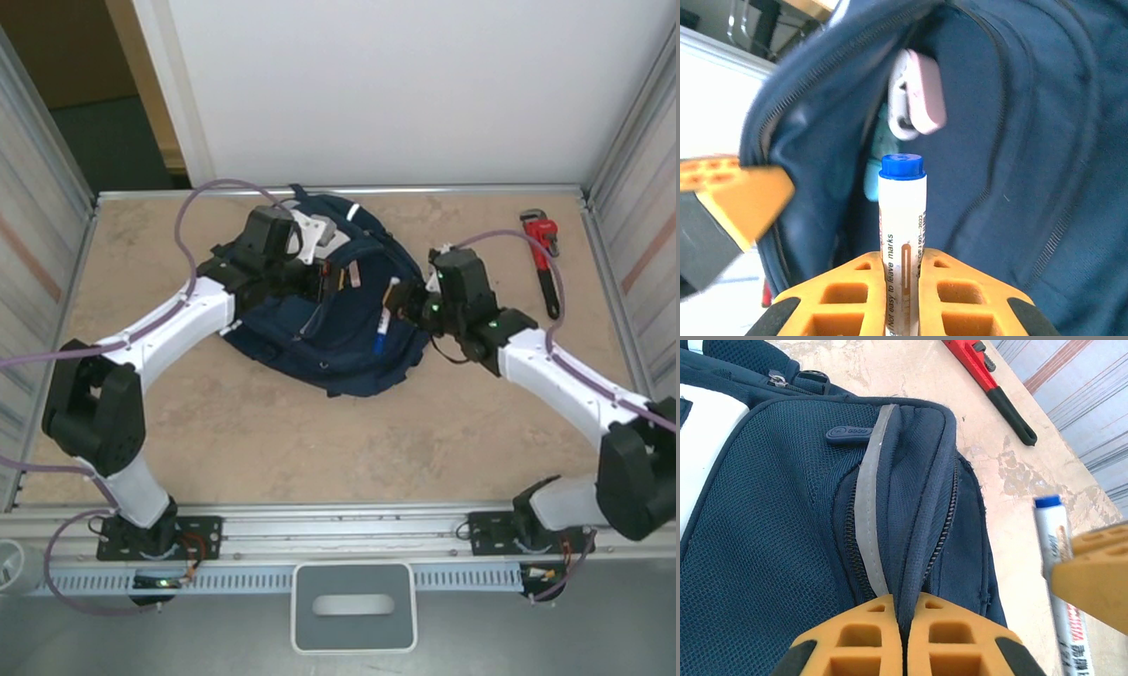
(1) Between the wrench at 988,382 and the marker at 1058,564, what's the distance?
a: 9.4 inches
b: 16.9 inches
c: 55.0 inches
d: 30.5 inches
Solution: b
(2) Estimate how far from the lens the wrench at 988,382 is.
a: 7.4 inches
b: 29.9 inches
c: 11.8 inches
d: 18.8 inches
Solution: d
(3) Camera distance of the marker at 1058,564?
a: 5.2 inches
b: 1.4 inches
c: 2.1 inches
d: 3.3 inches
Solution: a
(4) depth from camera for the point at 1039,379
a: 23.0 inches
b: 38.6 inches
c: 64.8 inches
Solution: a
